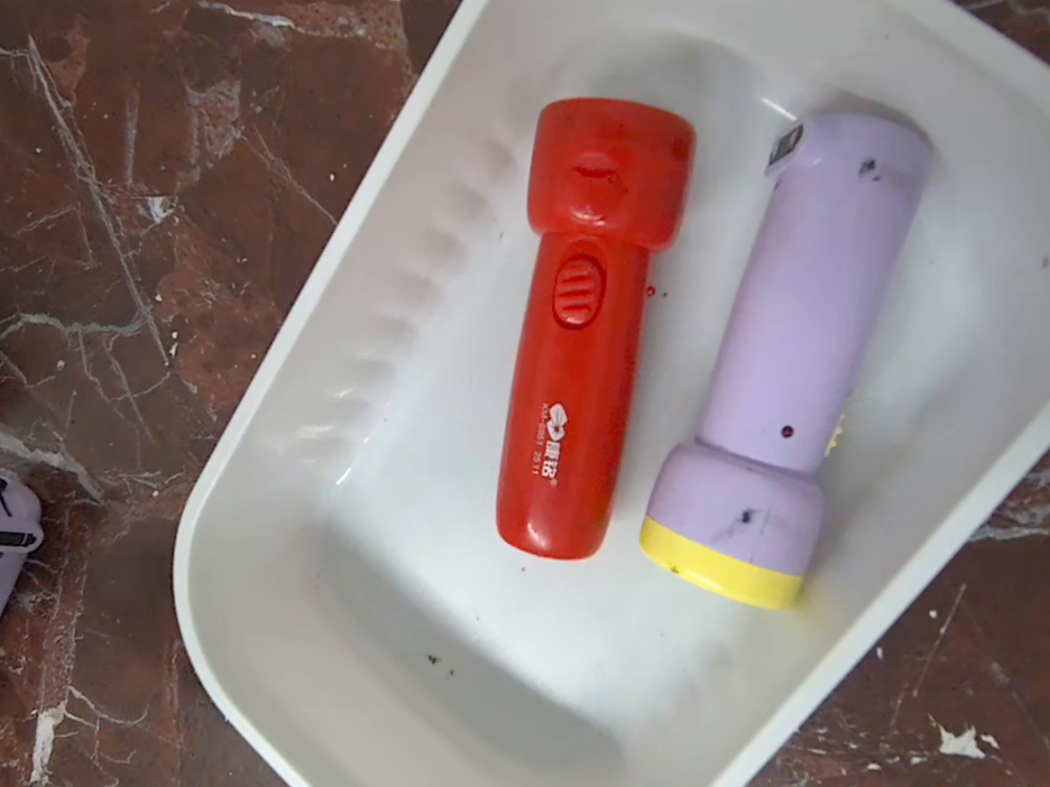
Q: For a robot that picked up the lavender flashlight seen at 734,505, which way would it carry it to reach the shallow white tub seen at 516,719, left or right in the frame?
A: Left
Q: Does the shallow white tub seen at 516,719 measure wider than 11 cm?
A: Yes
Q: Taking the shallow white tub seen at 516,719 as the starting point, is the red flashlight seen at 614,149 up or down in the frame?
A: Up
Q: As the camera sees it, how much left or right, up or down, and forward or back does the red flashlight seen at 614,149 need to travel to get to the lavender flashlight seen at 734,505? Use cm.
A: 3.1 cm right, 8.7 cm down and 0.1 cm back
